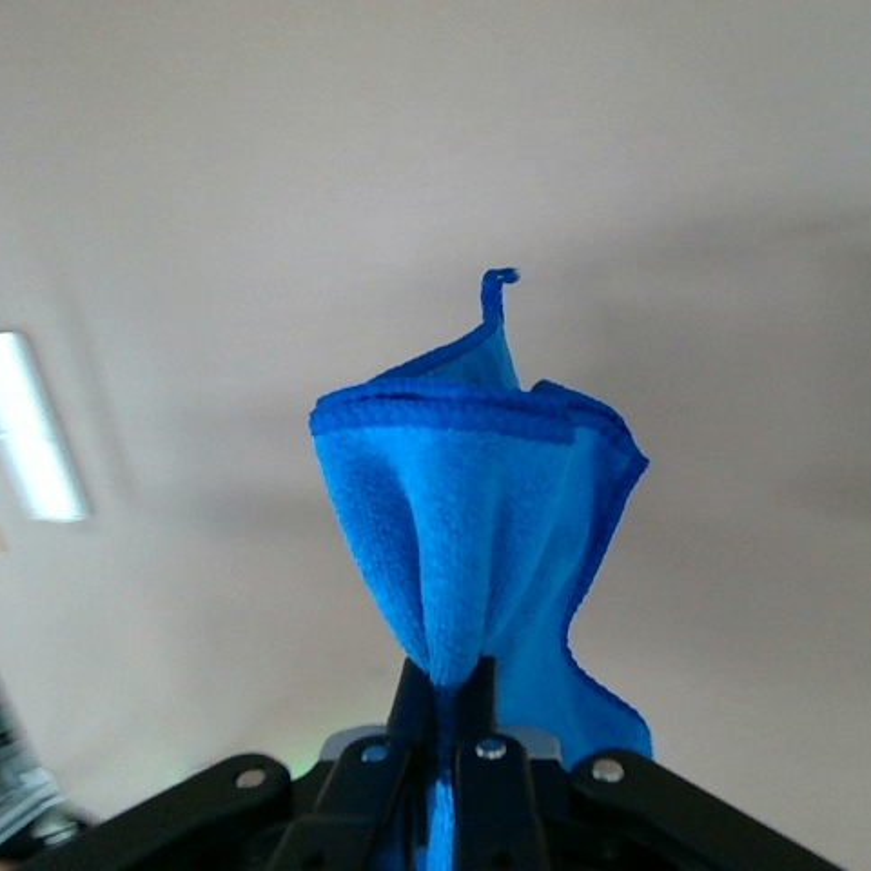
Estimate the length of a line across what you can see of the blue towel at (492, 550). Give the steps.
Physical size ~ 6.7 cm
Endpoints: (380, 606), (636, 480)
Apparent size = sqrt((636 - 380)**2 + (606 - 480)**2) = 285 px
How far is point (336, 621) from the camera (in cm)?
62.8
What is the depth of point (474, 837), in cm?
8.9
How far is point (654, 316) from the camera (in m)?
0.416
